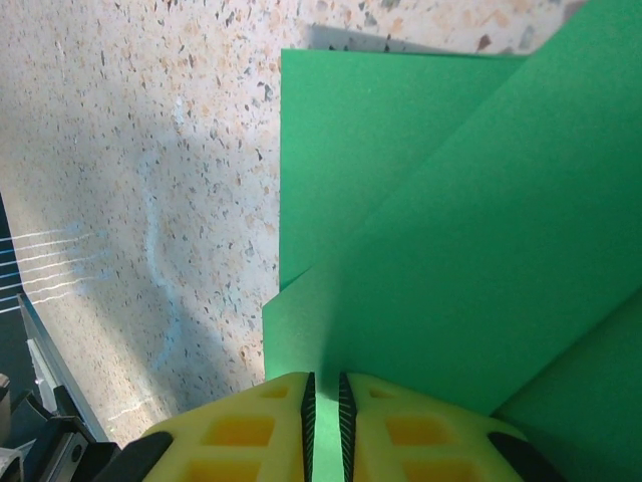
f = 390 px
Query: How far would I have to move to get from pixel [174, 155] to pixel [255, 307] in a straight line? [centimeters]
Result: around 6.0 cm
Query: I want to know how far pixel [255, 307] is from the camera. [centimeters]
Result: around 11.7 cm
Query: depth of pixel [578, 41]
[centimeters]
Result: around 4.8 cm
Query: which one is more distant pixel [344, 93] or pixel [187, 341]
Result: pixel [187, 341]
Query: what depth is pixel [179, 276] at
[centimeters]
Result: around 15.2 cm
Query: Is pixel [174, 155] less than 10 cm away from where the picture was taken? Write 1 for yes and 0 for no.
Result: 0
